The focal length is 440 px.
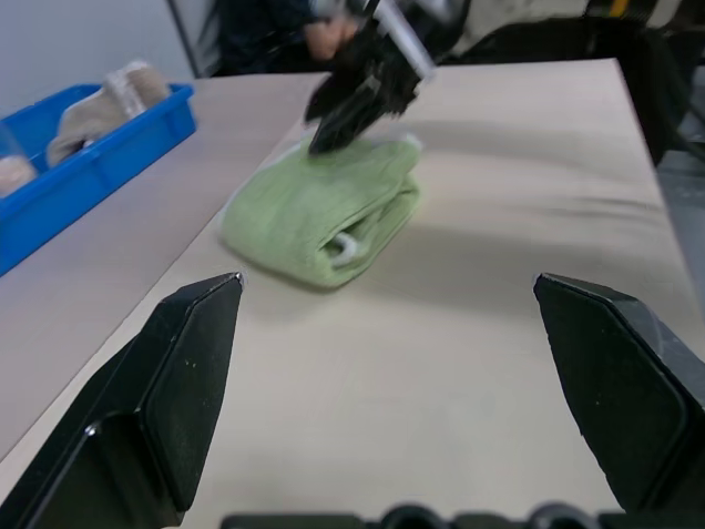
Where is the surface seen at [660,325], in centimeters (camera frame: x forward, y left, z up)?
(7.0, -5.0, -1.0)

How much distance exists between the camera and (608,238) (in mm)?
337

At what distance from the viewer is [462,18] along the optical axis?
304mm

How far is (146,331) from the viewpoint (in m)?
0.07

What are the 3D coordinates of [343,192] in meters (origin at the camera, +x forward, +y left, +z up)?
(0.349, 0.008, 0.057)

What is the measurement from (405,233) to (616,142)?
0.26 meters

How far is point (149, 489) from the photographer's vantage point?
0.207 ft

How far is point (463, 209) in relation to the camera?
384 millimetres

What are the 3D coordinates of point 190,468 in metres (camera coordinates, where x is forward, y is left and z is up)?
(0.071, 0.026, -0.033)

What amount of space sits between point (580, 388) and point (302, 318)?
24.2 centimetres

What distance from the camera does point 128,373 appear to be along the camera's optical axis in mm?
63

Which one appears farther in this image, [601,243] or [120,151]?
[120,151]

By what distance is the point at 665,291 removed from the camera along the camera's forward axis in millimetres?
291

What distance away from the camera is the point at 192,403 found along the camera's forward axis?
0.07m

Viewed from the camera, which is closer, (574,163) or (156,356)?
(156,356)

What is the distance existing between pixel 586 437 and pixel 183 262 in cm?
36.6

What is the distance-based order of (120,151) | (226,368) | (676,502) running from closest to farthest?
(676,502) → (226,368) → (120,151)

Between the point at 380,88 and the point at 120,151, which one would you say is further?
the point at 120,151

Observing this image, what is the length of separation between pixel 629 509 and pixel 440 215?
0.32 m

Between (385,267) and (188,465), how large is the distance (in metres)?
0.27

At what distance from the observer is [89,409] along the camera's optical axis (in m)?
0.06

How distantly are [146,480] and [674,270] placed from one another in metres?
0.35

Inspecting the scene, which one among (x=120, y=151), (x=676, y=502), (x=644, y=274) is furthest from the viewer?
(x=120, y=151)
